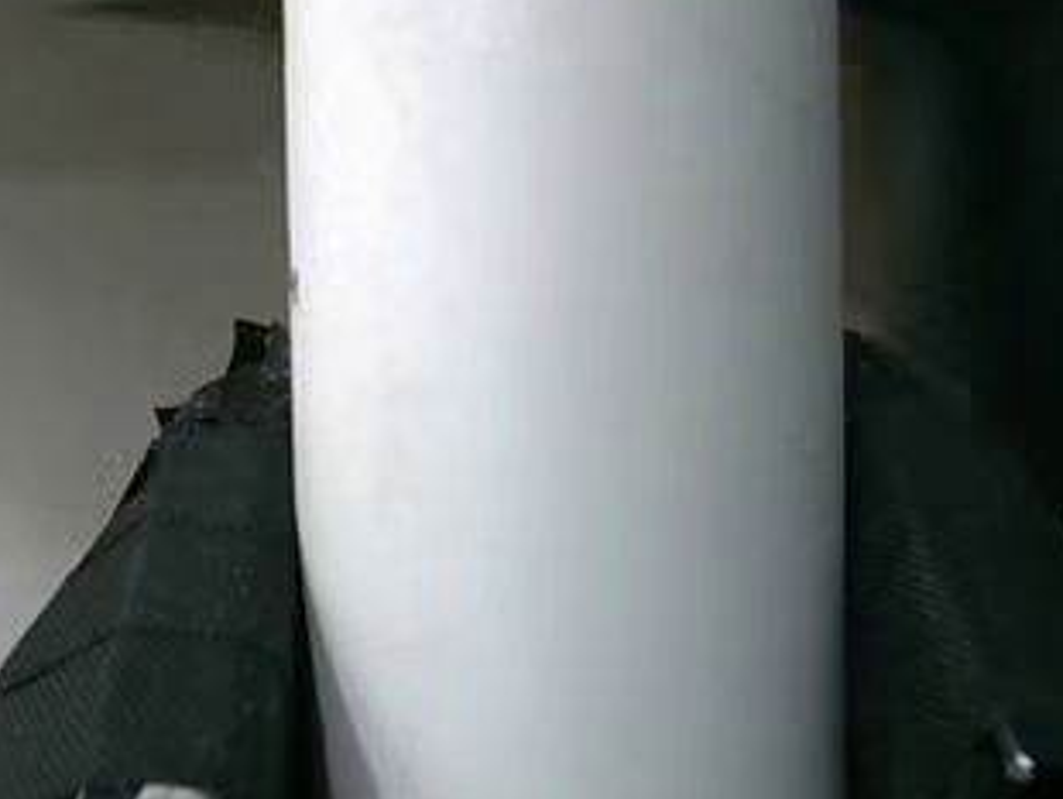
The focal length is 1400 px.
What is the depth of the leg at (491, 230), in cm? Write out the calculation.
Actual span ≈ 2.9 cm
Opposite edges: (290, 233), (838, 225)
Span in pixels = √((838 - 290)² + (233 - 225)²) = 548 px
Distance from the camera = focal length · actual span / span in pixels = 1400 · 2.9 / 548 = 7.4 cm
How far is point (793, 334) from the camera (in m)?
0.07
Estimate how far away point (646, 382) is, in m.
0.07
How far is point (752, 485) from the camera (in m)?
0.07
